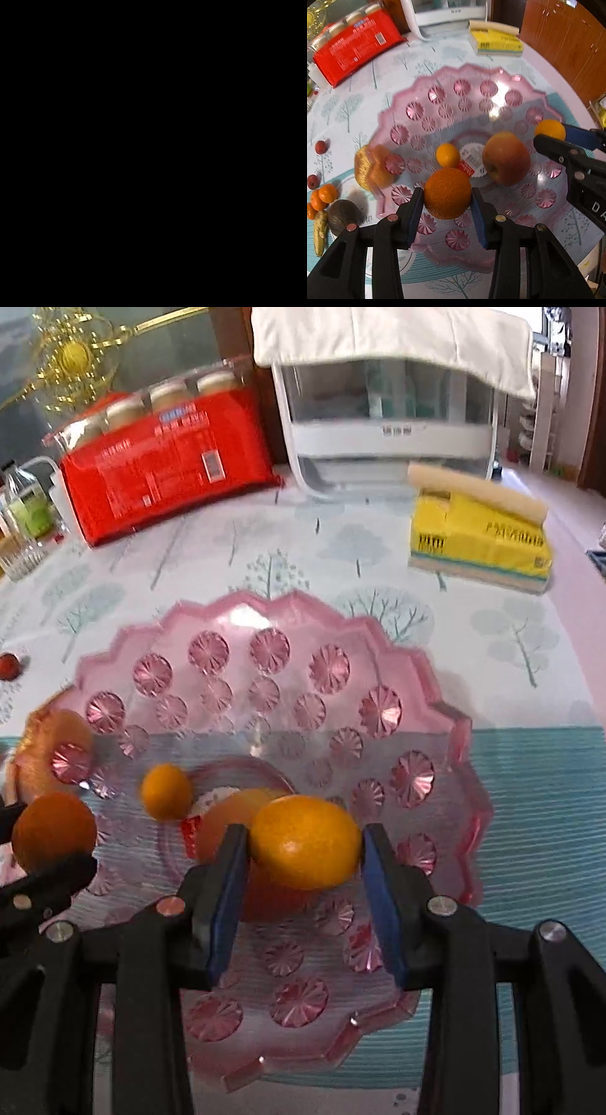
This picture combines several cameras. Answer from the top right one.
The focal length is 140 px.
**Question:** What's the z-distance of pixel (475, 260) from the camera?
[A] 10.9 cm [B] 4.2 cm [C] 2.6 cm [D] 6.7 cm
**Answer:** A

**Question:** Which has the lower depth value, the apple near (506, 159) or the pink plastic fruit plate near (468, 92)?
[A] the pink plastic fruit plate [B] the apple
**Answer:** B

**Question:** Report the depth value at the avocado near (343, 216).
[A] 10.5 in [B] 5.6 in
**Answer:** B

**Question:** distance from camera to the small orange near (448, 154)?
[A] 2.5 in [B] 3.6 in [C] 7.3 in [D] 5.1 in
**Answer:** C

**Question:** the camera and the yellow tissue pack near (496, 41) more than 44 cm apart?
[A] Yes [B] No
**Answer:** B

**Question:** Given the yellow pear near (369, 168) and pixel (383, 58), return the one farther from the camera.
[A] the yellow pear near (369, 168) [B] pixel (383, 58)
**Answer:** B

